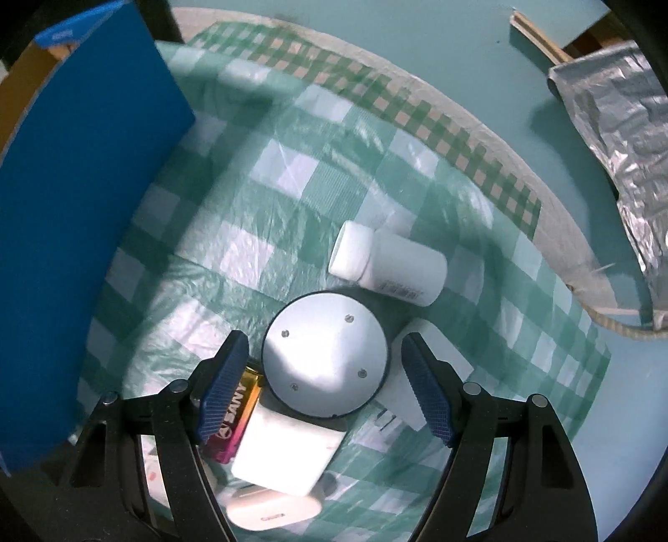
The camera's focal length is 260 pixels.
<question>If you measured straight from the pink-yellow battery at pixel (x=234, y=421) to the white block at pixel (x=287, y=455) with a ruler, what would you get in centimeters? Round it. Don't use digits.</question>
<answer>Four centimetres</answer>
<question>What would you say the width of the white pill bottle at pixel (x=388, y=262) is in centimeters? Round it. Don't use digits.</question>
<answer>Three centimetres</answer>
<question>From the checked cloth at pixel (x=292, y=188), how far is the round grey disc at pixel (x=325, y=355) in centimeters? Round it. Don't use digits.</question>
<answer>Ten centimetres</answer>
